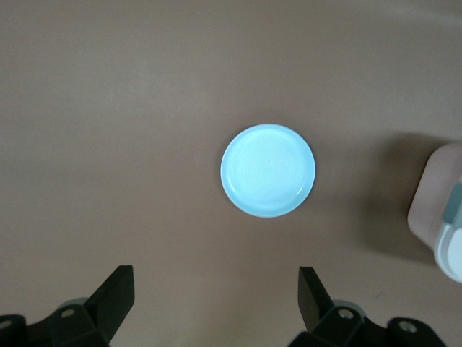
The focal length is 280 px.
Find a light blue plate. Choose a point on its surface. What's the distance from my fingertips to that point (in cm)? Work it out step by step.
Where the fingertips would meet: pixel (215, 282), depth ~ 16.4 cm
Light blue plate: pixel (268, 170), depth ~ 56.8 cm
Ahead = object depth - fingertip depth = 56.8 - 16.4 = 40.4 cm
Right of the fingertips ~ 8.2 cm
Down from the fingertips ~ -7.5 cm
Total distance = sqrt(ahead**2 + right**2 + down**2) = sqrt(40.4**2 + 8.2**2 + (-7.5)**2) = 41.9 cm
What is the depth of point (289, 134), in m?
0.544
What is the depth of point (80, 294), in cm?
66.1
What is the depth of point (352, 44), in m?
0.519
